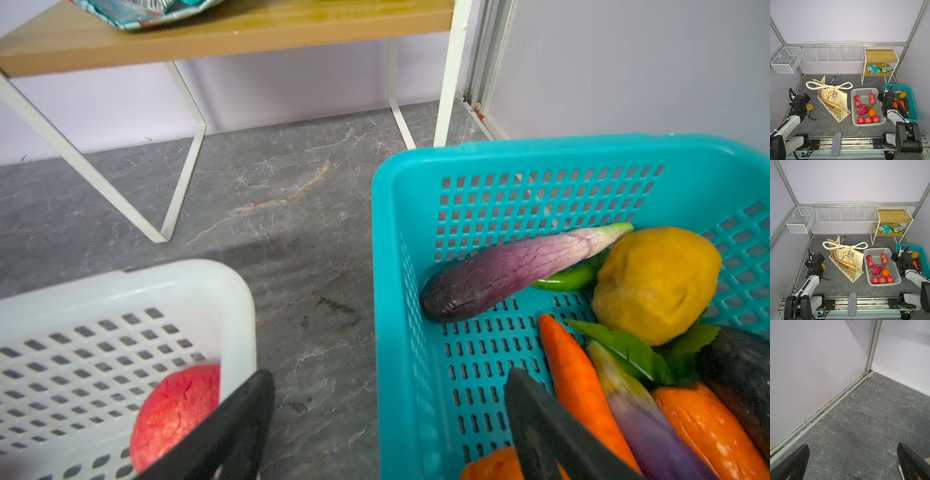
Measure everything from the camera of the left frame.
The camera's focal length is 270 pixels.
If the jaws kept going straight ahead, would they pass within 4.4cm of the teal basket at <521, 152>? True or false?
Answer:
False.
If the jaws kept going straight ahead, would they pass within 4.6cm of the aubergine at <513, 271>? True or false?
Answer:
False.
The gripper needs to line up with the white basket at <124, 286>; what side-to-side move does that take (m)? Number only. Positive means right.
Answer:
-0.127
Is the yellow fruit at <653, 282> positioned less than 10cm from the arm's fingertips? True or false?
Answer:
False.
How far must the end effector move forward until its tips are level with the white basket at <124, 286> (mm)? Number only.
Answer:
45
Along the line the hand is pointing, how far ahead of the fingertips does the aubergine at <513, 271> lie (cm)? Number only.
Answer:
10.6
